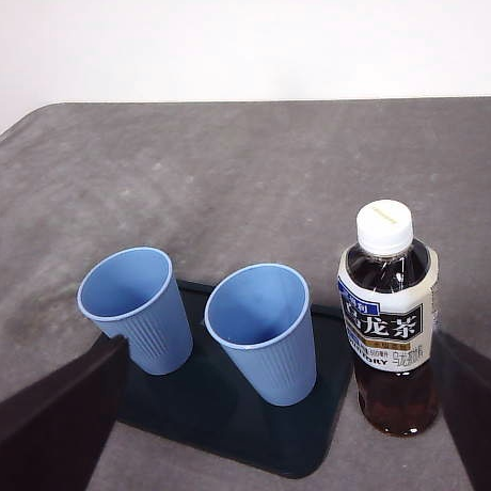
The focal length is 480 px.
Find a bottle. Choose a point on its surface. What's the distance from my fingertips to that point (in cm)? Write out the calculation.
Where the fingertips would meet: at (283, 348), depth ~ 12.3 cm
Bottle: at (389, 269), depth ~ 27.2 cm
Forward = object depth - fingertip depth = 27.2 - 12.3 = 14.9 cm
Right of the fingertips ~ 6.1 cm
Down from the fingertips ~ -0.9 cm
Straight-line distance = sqrt(forward**2 + right**2 + down**2) = sqrt(14.9**2 + 6.1**2 + (-0.9)**2) = 16.1 cm
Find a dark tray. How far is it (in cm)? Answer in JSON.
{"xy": [203, 406], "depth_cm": 42.9}
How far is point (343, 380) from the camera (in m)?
0.419
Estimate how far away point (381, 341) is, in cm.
29.5
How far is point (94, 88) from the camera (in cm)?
92.3
